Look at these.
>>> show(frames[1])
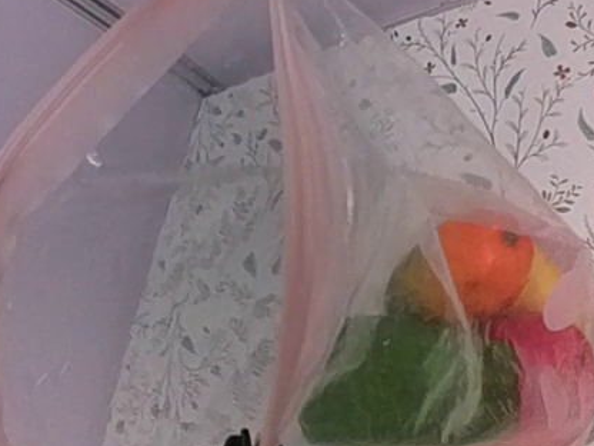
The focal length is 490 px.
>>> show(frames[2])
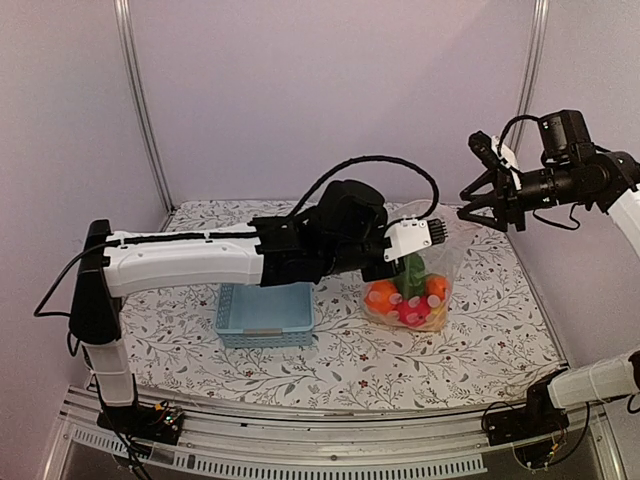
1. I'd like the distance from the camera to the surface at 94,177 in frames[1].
62.1 cm.
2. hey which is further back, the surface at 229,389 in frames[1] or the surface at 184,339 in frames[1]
The surface at 184,339 in frames[1].
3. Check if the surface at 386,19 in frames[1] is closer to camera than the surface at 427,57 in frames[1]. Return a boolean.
False
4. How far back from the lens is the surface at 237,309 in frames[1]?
50.2 cm.
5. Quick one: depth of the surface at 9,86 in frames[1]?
52.8 cm.
